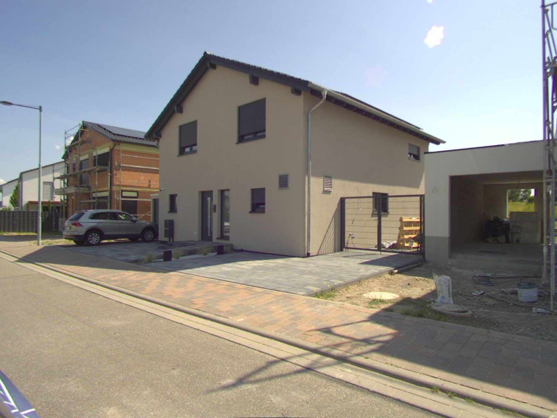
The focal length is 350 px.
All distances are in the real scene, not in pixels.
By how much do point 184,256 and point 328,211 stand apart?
5.09m

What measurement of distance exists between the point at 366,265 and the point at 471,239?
7704 mm

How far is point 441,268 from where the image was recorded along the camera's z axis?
9.28m

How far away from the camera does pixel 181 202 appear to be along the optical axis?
1596 centimetres

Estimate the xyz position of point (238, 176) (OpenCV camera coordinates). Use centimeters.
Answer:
(-151, -122, 1314)

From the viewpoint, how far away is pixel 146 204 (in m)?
22.9

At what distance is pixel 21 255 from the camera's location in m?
12.5

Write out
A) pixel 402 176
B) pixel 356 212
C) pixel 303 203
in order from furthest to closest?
pixel 402 176 > pixel 356 212 > pixel 303 203

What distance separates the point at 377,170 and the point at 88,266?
1100 cm

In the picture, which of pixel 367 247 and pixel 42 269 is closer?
pixel 42 269

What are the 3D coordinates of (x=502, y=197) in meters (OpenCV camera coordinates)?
(10.15, -0.52, 15.83)

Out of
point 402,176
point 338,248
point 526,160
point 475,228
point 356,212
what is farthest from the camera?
point 402,176

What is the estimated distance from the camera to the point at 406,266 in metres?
8.85

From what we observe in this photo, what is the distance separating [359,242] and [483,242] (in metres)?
5.21

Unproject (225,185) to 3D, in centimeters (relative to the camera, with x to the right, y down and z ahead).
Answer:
(-210, -90, 1369)

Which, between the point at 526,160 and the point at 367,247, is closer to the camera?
the point at 526,160

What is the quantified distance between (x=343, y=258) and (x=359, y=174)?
14.3 ft

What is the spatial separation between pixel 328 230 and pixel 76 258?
8475mm

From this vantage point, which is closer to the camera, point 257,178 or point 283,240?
point 283,240

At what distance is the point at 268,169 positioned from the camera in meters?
12.0

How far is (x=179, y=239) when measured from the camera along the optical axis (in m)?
16.0

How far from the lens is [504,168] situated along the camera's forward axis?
360 inches

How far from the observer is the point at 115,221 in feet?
54.5
